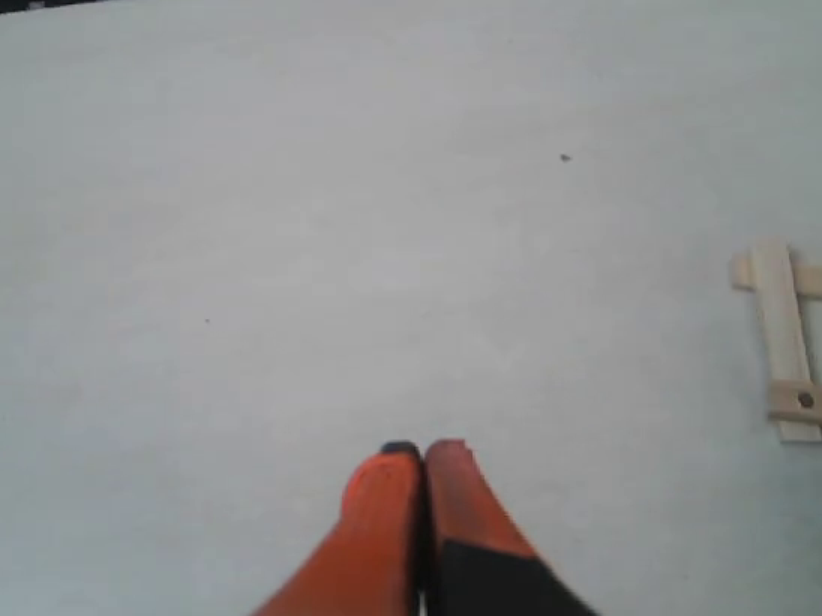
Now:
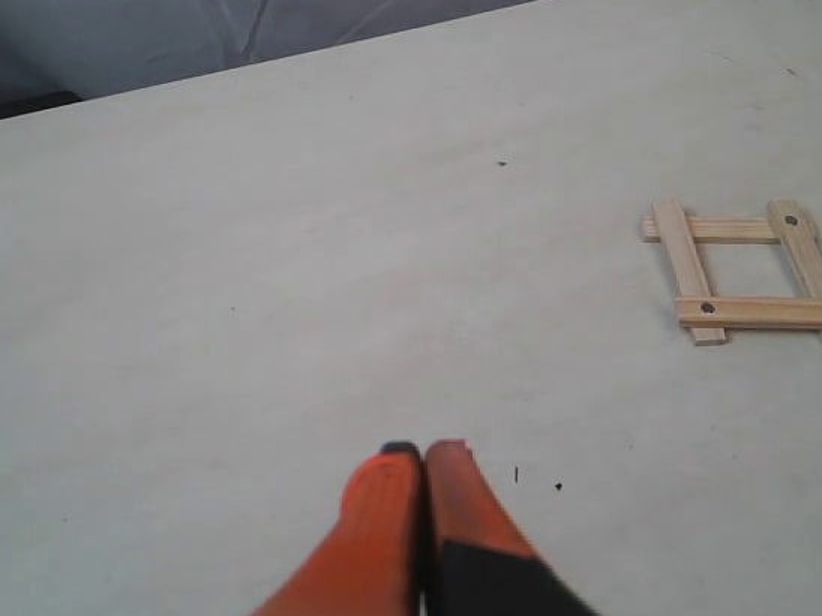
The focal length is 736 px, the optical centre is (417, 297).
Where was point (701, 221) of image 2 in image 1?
[809, 270]
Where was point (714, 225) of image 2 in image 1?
out of view
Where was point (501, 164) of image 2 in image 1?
[562, 159]
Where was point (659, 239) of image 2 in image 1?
[753, 289]
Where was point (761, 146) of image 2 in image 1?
out of view
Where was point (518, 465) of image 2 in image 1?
hidden
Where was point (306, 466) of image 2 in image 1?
[286, 555]
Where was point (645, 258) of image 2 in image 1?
[734, 312]
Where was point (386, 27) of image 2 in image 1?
out of view
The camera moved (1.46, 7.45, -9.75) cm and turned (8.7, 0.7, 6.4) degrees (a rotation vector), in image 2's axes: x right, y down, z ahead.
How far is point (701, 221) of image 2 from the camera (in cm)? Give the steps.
In image 1: (809, 270)
Lens distortion: small
Without the rotation = (809, 270) rotated by (-8.7, -0.7, -6.4) degrees = (799, 339)
Parallax in y = 339 - 221 = 118 px
Pixels from centre = 339 - 297 = 42 px
Depth = (focal length · move down - pixels from centre · move ahead) / parallax = (736 · 7.45 - 42 · (-9.75)) / 118 = (5483.2 - (-409.5)) / 118 = 5892.7 / 118 = 49.9 cm
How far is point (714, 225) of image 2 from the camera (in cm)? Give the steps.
In image 1: out of view, so can't triangulate
Depth ≈ 49.4 cm
